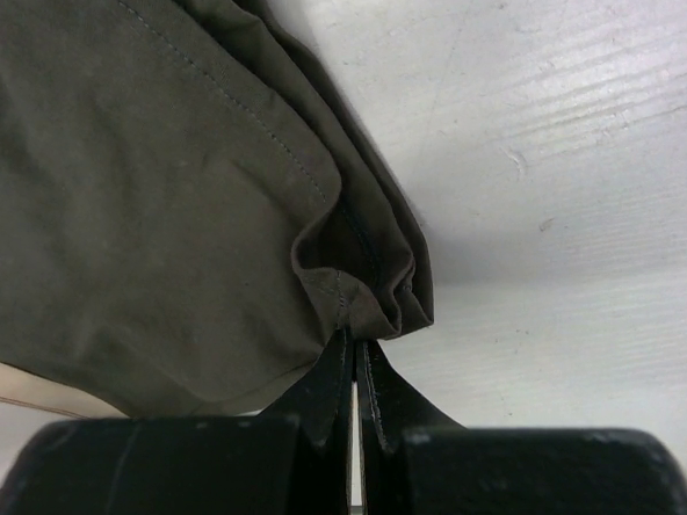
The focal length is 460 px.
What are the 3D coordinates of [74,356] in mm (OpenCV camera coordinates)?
(-119, 44, 205)

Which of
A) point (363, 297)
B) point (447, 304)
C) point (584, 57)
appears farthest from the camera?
point (447, 304)

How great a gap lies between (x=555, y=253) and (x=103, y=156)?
0.502 feet

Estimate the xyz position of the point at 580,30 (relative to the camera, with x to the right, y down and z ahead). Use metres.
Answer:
(0.060, -0.057, 0.112)

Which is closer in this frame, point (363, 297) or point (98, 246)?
point (363, 297)

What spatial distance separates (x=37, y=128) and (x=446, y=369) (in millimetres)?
172

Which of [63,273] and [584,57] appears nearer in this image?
[584,57]

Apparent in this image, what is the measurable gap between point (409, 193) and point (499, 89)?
4.1cm

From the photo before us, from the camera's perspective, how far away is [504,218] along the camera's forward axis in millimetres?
143

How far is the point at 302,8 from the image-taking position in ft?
0.411

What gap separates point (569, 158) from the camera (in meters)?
0.129

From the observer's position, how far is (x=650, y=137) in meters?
0.121

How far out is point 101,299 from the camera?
187 mm

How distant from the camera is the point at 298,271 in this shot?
5.76 inches

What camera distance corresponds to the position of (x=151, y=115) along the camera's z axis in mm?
146

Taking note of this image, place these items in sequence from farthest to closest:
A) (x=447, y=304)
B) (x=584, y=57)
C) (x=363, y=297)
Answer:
(x=447, y=304), (x=363, y=297), (x=584, y=57)

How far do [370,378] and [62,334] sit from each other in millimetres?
163

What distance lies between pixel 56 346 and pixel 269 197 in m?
0.129

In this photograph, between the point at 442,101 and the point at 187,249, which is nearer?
the point at 442,101

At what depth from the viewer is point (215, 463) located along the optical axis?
0.035 m

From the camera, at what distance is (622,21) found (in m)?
0.109

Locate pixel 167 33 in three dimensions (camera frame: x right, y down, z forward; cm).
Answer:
(-5.1, -6.5, 13.3)

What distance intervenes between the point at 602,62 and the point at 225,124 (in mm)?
107
